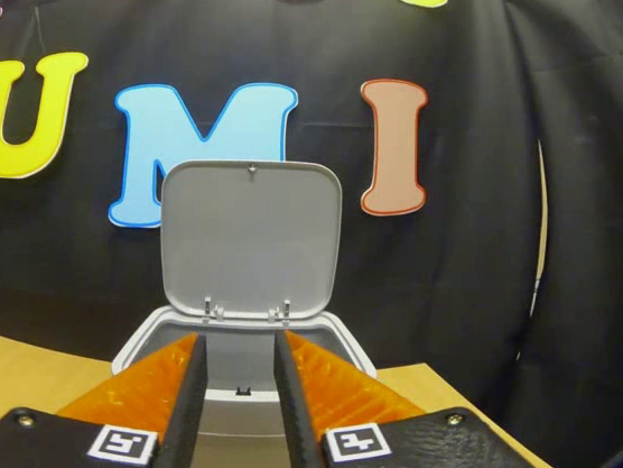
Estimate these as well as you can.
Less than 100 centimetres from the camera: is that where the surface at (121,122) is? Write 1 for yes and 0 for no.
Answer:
1
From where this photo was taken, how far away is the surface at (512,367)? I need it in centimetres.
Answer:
It's 76.3 centimetres away.
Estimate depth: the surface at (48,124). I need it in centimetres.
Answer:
It's 51.7 centimetres away.
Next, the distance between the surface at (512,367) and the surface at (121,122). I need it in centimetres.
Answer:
About 110.9 centimetres apart.
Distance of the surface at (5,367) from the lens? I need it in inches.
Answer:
Roughly 19.1 inches.
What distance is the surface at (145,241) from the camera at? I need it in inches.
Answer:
The camera is 23.9 inches from the surface at (145,241).
